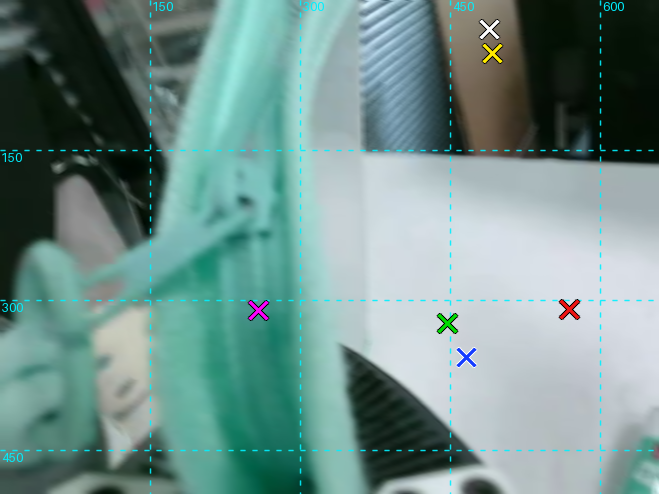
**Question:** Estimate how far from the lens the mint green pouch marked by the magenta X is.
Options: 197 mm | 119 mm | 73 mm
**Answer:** 119 mm

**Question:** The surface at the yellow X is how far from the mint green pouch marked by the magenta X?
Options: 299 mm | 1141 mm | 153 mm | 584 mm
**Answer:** 1141 mm

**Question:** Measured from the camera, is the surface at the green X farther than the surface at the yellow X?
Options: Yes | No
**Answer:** No

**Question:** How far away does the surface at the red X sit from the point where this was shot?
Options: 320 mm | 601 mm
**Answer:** 320 mm

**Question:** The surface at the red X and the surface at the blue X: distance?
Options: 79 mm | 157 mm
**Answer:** 79 mm

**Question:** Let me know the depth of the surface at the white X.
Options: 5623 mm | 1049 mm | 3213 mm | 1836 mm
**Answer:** 1049 mm

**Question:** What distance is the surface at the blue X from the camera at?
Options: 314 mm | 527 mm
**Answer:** 314 mm

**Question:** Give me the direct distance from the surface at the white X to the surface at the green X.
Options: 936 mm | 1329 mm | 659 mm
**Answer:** 936 mm

